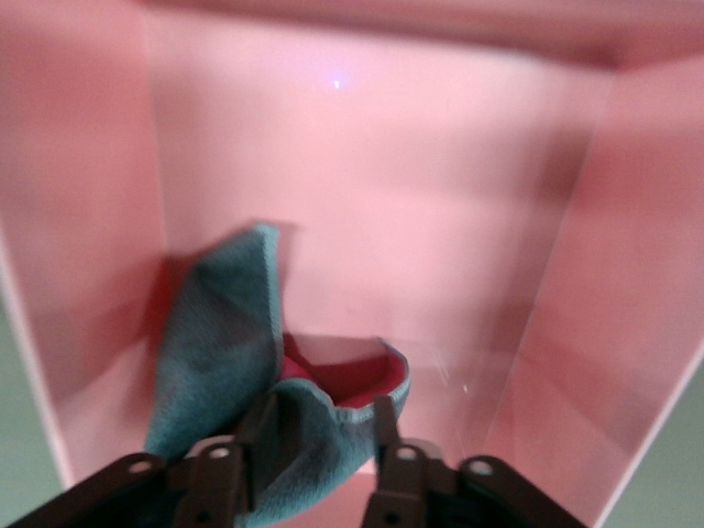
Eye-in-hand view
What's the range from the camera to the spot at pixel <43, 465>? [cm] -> 31.6 cm
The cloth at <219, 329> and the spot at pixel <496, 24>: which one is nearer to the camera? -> the spot at pixel <496, 24>
